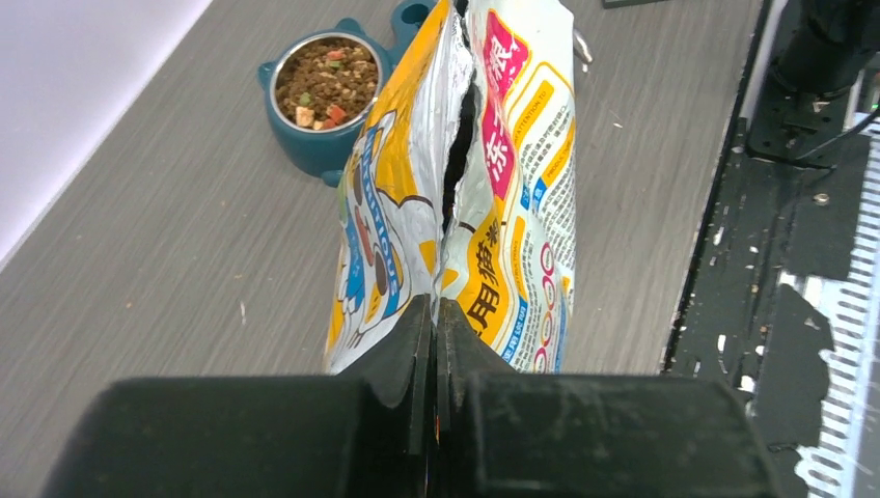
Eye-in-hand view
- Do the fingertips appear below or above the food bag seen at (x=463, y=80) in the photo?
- below
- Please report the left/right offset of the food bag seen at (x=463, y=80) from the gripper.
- right by 11mm
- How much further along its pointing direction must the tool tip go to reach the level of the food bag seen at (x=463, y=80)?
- 50mm
